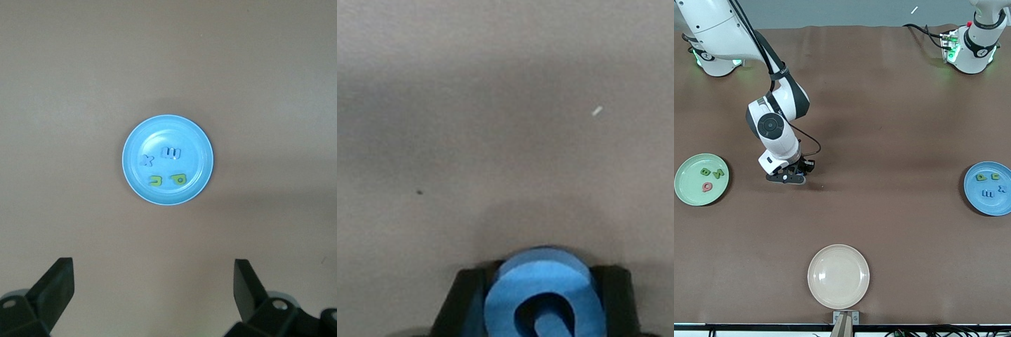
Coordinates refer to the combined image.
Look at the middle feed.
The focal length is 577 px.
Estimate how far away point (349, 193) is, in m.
0.161
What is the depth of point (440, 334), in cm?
12.5
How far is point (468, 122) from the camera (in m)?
0.156
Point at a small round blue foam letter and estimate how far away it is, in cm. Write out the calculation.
Pixel: (536, 309)
Opposite edges: (486, 329), (596, 293)
Size in pixels = √((596 − 486)² + (329 − 293)²) = 116 px
True size ≈ 3.0 cm
Distance from the camera = focal length × true size ÷ size in pixels = 577 × 3.0 ÷ 116 = 14.9 cm
